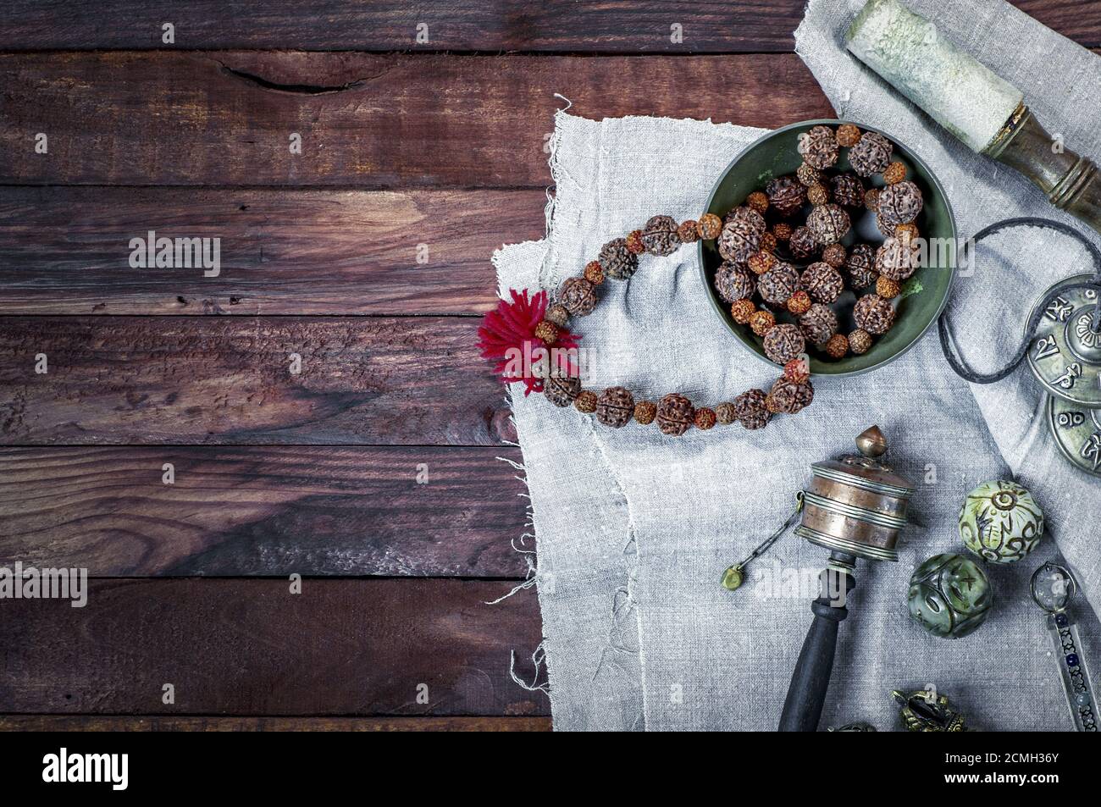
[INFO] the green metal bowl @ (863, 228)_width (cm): 12.2
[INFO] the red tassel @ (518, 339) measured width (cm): 5.0
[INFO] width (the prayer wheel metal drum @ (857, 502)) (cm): 4.7
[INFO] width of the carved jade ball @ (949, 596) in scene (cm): 3.9
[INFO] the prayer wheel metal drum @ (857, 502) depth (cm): 52.7
